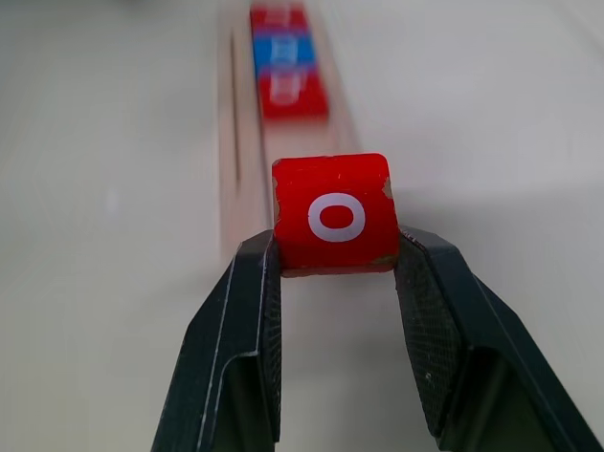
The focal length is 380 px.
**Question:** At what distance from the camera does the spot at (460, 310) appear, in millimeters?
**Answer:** ~63mm

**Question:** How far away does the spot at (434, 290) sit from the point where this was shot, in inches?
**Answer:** ~2.7in

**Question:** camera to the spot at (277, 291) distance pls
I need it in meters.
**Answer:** ~0.079m

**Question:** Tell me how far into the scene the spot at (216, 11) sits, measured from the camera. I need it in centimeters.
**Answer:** ~22.8cm

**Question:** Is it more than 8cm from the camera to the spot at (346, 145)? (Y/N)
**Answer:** Y

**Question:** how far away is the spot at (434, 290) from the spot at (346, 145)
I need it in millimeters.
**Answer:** ~118mm

